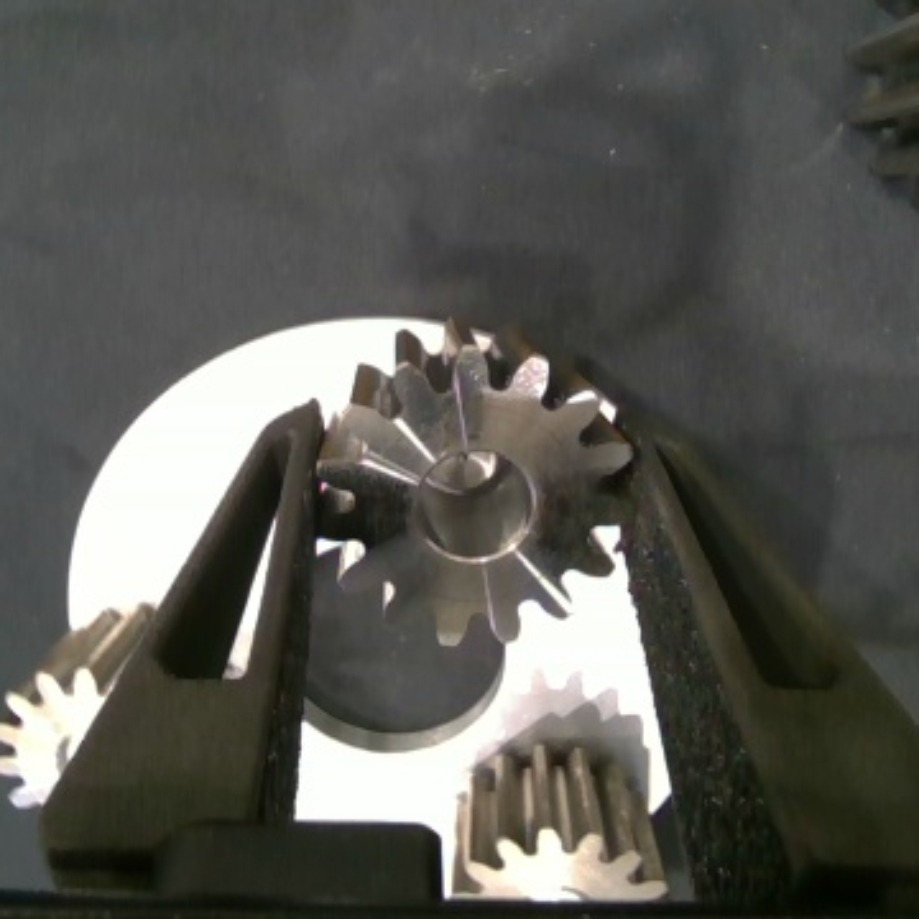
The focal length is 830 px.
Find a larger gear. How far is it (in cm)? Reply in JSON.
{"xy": [478, 455], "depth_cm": 11.0}
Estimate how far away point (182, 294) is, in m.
0.168
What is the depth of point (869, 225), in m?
0.152
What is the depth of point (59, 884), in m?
0.066
